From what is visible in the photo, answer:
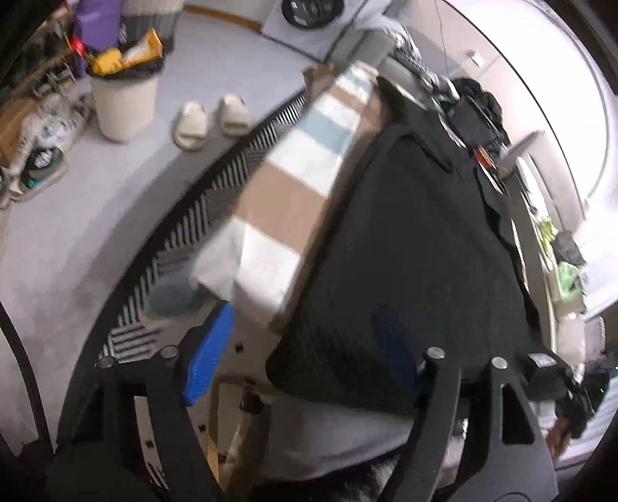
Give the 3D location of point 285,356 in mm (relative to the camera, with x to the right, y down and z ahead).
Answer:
(-12, 79, 155)

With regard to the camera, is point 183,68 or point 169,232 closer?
point 169,232

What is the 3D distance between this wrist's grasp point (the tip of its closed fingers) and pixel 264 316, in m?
0.045

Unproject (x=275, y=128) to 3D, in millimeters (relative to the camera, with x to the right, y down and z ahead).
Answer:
(-129, -549, 1039)

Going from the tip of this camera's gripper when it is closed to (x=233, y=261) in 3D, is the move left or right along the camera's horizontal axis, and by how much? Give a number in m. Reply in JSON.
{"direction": "left", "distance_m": 0.048}

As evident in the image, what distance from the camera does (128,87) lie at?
47.4 centimetres

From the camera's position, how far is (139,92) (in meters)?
0.538

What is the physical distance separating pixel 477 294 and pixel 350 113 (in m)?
0.354

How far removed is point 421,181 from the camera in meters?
0.323

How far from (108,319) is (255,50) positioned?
2.018 meters

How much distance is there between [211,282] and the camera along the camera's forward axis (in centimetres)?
15.8

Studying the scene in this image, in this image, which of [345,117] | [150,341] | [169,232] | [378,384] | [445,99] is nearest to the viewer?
[378,384]

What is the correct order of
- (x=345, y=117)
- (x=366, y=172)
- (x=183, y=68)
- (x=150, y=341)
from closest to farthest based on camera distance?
(x=366, y=172) < (x=345, y=117) < (x=150, y=341) < (x=183, y=68)

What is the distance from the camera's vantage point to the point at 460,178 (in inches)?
17.27

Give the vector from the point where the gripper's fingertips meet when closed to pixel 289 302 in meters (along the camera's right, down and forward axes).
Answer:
(-0.009, 0.007, 0.039)

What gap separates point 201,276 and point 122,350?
1.805ft

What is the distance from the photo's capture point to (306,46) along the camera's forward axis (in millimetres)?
1600

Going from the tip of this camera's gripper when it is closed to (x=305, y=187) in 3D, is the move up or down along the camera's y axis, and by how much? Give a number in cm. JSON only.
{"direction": "up", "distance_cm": 9.0}

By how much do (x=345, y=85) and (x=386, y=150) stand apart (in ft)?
0.809

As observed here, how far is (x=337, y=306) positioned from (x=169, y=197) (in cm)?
73.8

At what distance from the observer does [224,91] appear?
3.454 ft

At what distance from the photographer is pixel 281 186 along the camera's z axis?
0.707 feet

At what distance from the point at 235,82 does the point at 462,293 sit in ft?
4.812

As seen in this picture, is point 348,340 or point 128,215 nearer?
point 348,340

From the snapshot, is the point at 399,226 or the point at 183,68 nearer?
the point at 399,226

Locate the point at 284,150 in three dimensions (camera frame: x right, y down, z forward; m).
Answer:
(-0.020, -0.102, 0.243)

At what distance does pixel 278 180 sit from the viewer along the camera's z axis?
8.55 inches
